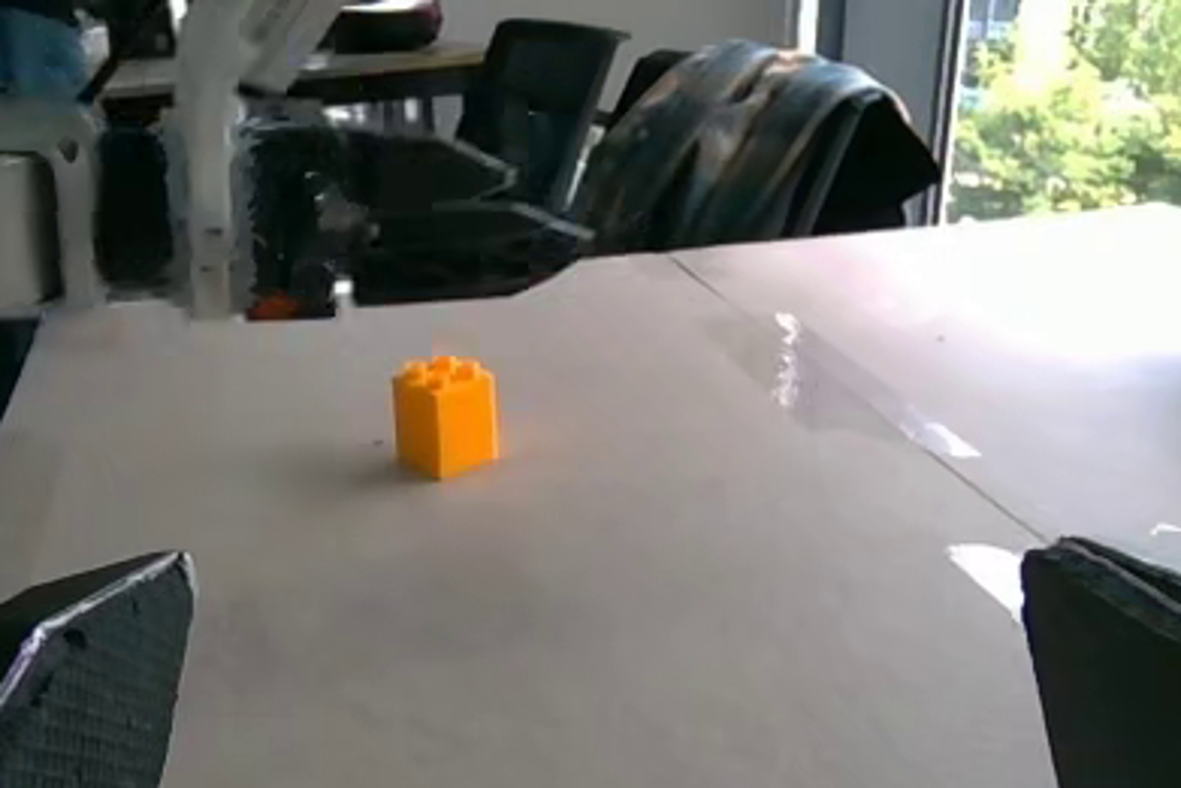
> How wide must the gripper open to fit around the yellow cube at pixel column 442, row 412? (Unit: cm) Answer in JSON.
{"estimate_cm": 4.2}
